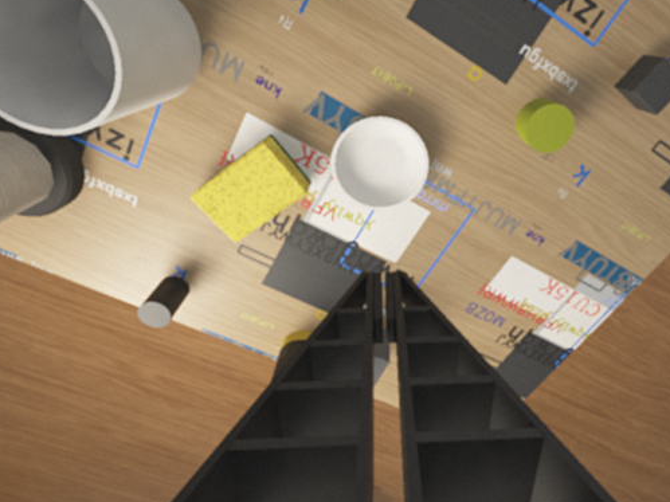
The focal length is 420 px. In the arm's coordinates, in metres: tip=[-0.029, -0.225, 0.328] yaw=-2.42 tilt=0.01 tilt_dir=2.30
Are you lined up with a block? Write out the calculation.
Block: pixel (651, 83)
Going straight down, the gripper lands at: (379, 102)
Gap right in the picture: about 0.212 m
Gap up in the picture: about 0.016 m
Picture right, in the arm's axes = (cos(yaw), sin(yaw)) = (cos(-2.42), sin(-2.42)) = (-0.751, -0.661)
Picture up, in the arm's axes = (-sin(yaw), cos(yaw)) = (0.661, -0.751)
Move = gap right * picture right + gap up * picture up = 0.212 * (-0.751, -0.661) + 0.016 * (0.661, -0.751) = (-0.149, -0.152) m
Goal = tip + move = (-0.029, -0.225) + (-0.149, -0.152) = (-0.178, -0.377) m
Distance to move = sqrt((-0.149)^2 + (-0.152)^2) = 0.213 m
Lined up (within 0.02 m)? 0.213 >= 0.02, so no
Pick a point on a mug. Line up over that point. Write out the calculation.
Mug: pixel (65, 46)
Going straight down, the gripper lands at: (379, 102)
Gap right in the picture: about -0.226 m
Gap up in the picture: about 0.047 m
Picture right, in the arm's axes = (cos(yaw), sin(yaw)) = (cos(-2.42), sin(-2.42)) = (-0.751, -0.661)
Picture up, in the arm's axes = (-sin(yaw), cos(yaw)) = (0.661, -0.751)
Move = gap right * picture right + gap up * picture up = -0.226 * (-0.751, -0.661) + 0.047 * (0.661, -0.751) = (0.201, 0.114) m
Goal = tip + move = (-0.029, -0.225) + (0.201, 0.114) = (0.172, -0.111) m
Distance to move = sqrt(0.201^2 + 0.114^2) = 0.231 m
Lined up before the move (within 0.02 m)? 0.231 >= 0.02, so no
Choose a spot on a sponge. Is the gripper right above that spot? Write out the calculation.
Sponge: pixel (253, 188)
Going straight down, the gripper lands at: (379, 102)
Gap right in the picture: about -0.109 m
Gap up in the picture: about -0.064 m
Picture right, in the arm's axes = (cos(yaw), sin(yaw)) = (cos(-2.42), sin(-2.42)) = (-0.751, -0.661)
Picture up, in the arm's axes = (-sin(yaw), cos(yaw)) = (0.661, -0.751)
Move = gap right * picture right + gap up * picture up = -0.109 * (-0.751, -0.661) + (-0.064) * (0.661, -0.751) = (0.040, 0.120) m
Goal = tip + move = (-0.029, -0.225) + (0.040, 0.120) = (0.011, -0.105) m
Distance to move = sqrt(0.040^2 + 0.120^2) = 0.126 m
Lined up (within 0.02 m)? 0.126 >= 0.02, so no
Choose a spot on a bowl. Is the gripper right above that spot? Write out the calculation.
Bowl: pixel (379, 164)
Going straight down, the gripper lands at: (379, 102)
Gap right in the picture: about -0.001 m
Gap up in the picture: about -0.052 m
Picture right, in the arm's axes = (cos(yaw), sin(yaw)) = (cos(-2.42), sin(-2.42)) = (-0.751, -0.661)
Picture up, in the arm's axes = (-sin(yaw), cos(yaw)) = (0.661, -0.751)
Move = gap right * picture right + gap up * picture up = -0.001 * (-0.751, -0.661) + (-0.052) * (0.661, -0.751) = (-0.034, 0.040) m
Goal = tip + move = (-0.029, -0.225) + (-0.034, 0.040) = (-0.063, -0.185) m
Distance to move = sqrt((-0.034)^2 + 0.040^2) = 0.052 m
Lined up (within 0.02 m)? 0.052 >= 0.02, so no
